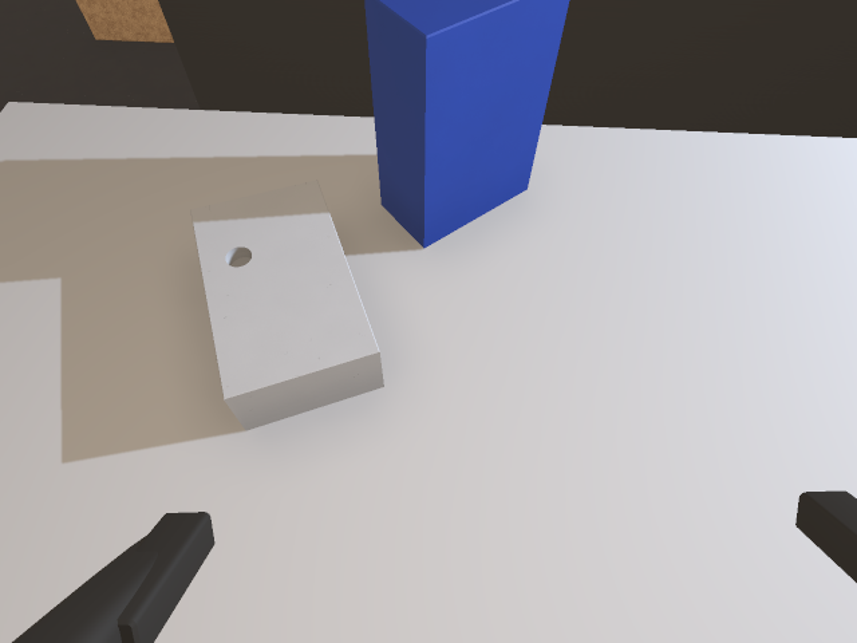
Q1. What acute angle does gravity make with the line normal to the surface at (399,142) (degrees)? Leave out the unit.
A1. 90

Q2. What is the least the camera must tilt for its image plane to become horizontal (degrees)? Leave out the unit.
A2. 33

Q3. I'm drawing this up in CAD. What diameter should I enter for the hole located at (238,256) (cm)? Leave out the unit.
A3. 1.5

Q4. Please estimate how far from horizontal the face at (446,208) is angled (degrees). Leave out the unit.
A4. 90

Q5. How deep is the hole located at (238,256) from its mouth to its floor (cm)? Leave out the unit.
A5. 0.9

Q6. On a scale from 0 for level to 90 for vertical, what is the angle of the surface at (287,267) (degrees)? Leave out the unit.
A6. 0

